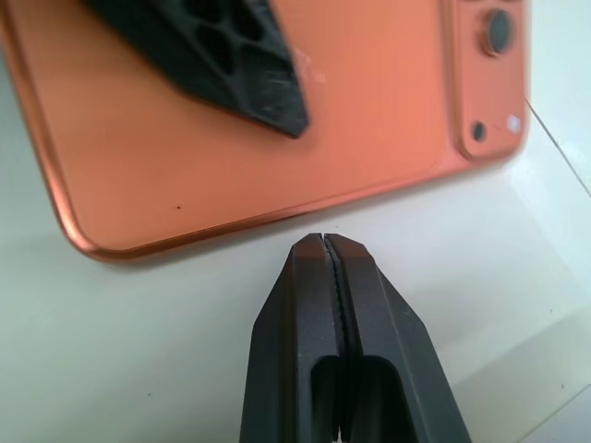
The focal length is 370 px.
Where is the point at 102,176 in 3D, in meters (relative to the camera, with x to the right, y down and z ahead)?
(-0.040, -0.010, 0.077)

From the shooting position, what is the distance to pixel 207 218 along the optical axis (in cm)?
8.8

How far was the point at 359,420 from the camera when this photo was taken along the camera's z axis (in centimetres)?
6.2

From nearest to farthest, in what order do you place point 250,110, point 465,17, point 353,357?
point 353,357, point 250,110, point 465,17

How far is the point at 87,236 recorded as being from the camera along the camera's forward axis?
0.077 meters

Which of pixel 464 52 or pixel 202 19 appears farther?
pixel 464 52

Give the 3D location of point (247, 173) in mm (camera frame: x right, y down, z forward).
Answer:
(-11, -12, 91)

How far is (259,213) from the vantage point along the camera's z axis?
0.094 m

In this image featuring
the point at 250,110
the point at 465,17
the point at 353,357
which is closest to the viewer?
the point at 353,357

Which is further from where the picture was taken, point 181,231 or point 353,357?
point 181,231

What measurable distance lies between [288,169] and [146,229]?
38 mm

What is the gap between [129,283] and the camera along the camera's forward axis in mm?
87

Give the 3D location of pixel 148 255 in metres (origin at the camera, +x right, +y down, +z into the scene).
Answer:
(-0.034, 0.008, 0.086)

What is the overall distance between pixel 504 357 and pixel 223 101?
12.4 centimetres

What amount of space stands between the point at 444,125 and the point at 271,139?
0.215ft

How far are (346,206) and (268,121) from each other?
38mm

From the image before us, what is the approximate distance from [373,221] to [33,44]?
95 millimetres

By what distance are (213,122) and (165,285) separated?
4.1 centimetres

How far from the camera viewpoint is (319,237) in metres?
0.085

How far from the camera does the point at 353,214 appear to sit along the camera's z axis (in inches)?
4.38

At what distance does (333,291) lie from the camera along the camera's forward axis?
72 mm

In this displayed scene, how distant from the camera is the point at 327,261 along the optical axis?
0.079 m
